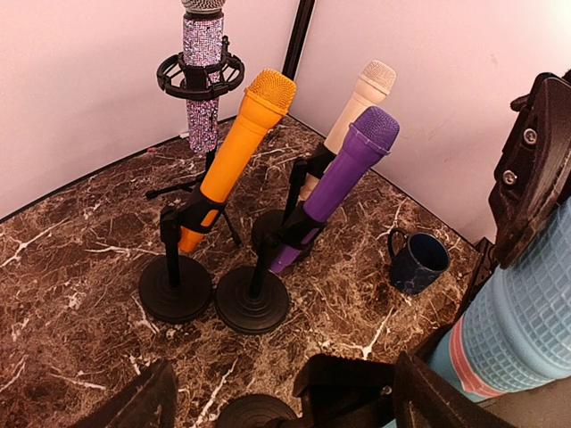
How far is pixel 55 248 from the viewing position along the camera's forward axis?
421 millimetres

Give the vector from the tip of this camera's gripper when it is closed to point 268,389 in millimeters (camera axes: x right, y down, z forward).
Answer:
(-16, 177, 270)

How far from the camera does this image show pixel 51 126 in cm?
43.7

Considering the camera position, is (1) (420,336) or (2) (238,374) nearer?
(2) (238,374)

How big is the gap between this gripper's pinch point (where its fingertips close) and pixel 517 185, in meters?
0.119

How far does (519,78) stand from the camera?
1.514 ft

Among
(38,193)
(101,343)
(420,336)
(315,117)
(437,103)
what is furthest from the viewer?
(315,117)

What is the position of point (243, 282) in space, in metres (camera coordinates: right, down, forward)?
(-0.052, 0.099, 0.446)

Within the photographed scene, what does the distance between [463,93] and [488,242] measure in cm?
38.2

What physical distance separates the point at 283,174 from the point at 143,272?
1.210 feet

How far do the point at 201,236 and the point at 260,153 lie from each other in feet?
1.276

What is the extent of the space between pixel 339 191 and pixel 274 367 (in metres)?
0.253

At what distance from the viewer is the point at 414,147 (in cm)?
72.3

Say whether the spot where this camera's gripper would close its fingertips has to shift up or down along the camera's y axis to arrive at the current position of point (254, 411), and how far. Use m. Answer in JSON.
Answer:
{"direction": "down", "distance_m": 0.193}

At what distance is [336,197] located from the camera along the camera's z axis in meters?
0.321

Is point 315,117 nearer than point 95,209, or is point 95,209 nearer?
point 95,209

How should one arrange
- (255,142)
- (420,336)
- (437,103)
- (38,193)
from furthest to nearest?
(437,103) > (38,193) > (420,336) > (255,142)

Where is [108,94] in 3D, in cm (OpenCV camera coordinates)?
(-32.7, -23.3, 49.6)

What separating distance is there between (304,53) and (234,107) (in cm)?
26.7

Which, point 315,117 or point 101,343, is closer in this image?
point 101,343

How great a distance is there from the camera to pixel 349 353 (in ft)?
1.374

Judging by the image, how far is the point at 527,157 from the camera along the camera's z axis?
0.096 m

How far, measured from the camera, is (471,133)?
599 millimetres

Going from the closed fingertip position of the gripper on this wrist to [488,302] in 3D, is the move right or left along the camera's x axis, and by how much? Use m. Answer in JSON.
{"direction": "right", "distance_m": 0.059}

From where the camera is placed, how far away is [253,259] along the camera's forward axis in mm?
504

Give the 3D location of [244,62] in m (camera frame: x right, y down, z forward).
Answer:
(-0.086, -0.393, 0.722)

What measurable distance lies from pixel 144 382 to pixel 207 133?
33.0 centimetres
